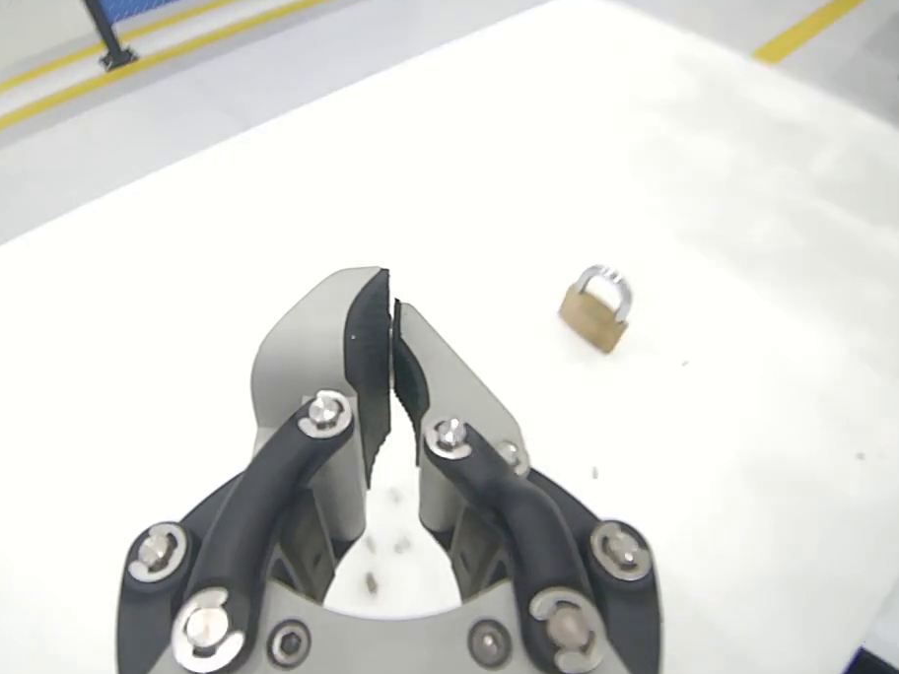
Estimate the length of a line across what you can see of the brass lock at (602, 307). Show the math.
Actual span: about 4.3 cm
Opposite edges: (571, 284), (627, 325)
Apparent span = sqrt((627 - 571)^2 + (325 - 284)^2) = 69 px
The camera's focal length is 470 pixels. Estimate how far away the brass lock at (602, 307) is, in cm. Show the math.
Distance = focal length * actual span / apparent span = 470 * 4.3 / 69 = 29.3 cm
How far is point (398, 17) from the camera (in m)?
1.885
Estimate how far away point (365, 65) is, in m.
1.698
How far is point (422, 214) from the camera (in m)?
0.406
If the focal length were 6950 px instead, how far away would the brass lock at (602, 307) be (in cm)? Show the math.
Distance = focal length * actual span / apparent span = 6950 * 4.3 / 69 = 433.1 cm
